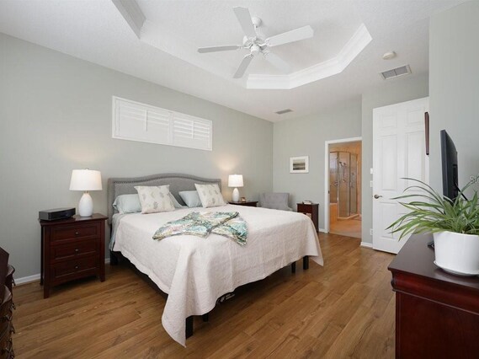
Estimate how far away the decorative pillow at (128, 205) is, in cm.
301.0
